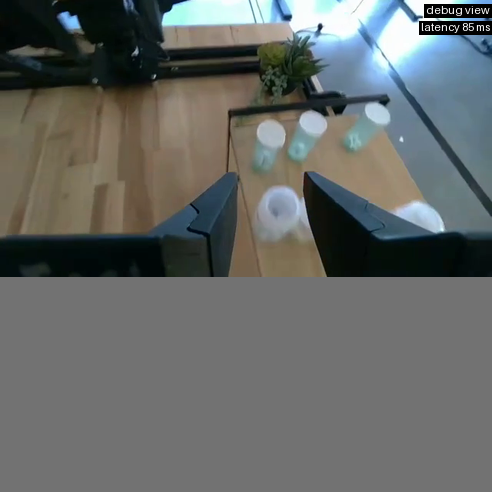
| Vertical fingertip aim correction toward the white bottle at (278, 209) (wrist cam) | Down. |
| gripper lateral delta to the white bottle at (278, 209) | Right 0.010 m. |
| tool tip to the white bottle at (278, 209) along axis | 0.055 m. |
